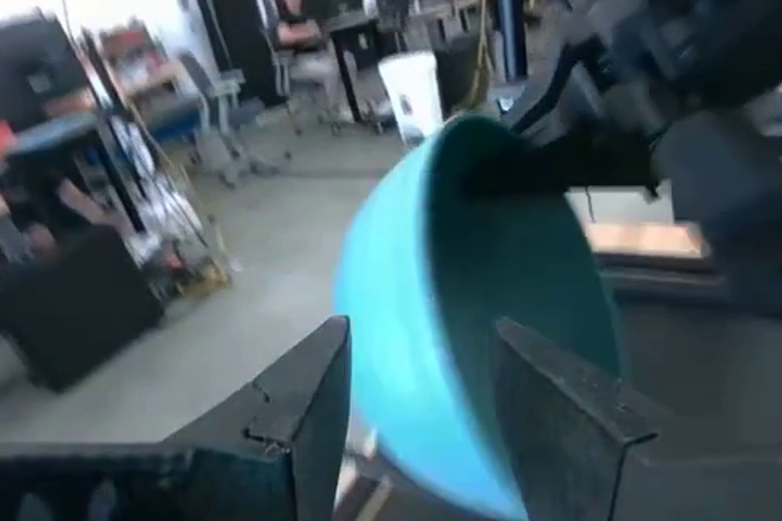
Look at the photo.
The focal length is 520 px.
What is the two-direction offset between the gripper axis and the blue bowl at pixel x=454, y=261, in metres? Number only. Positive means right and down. [+0.027, +0.032]
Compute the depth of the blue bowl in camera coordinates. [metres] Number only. 0.239
